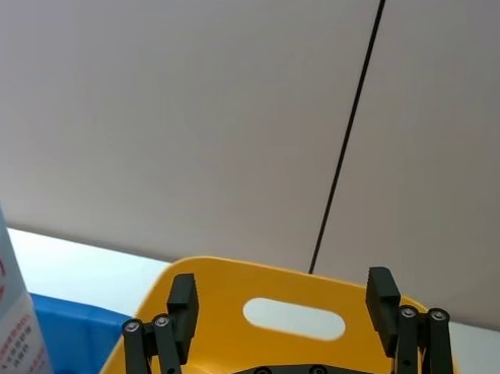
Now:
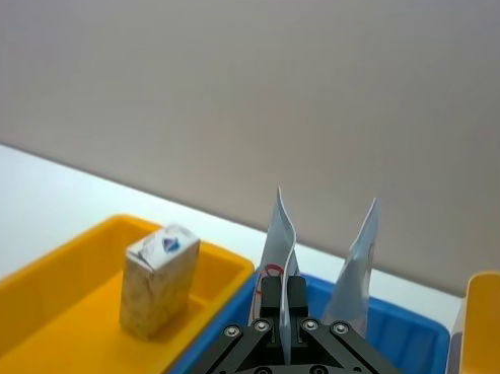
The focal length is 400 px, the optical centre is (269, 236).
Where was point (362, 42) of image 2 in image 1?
out of view
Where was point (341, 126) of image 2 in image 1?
[43, 79]
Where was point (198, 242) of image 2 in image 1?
out of view
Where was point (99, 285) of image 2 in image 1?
out of view
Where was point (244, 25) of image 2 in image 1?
out of view
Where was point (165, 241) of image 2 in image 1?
out of view
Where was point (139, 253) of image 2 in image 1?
out of view
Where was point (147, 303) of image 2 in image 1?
out of view
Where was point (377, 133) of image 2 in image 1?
[87, 87]
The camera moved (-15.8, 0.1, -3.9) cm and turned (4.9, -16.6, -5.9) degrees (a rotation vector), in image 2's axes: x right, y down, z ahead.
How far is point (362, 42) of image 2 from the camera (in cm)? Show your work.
Same point in image 1: out of view, so can't triangulate
Estimated depth ~ 39.3 cm
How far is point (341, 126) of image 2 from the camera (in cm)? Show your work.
Same point in image 1: (43, 79)
Lens distortion: small
Without the rotation = (43, 79) rotated by (-4.9, 16.6, 5.9) degrees = (194, 117)
Shift in x = 194 - 341 = -147 px
Pixels from centre = 194 - 269 = -75 px
Depth = (focal length * move right - pixels from centre * move ahead) / shift = (400 * (-15.8) - (-75) * (-3.9)) / (-147) = (-6320 - 292.5) / (-147) = -6612.5 / (-147) = 45.0 cm
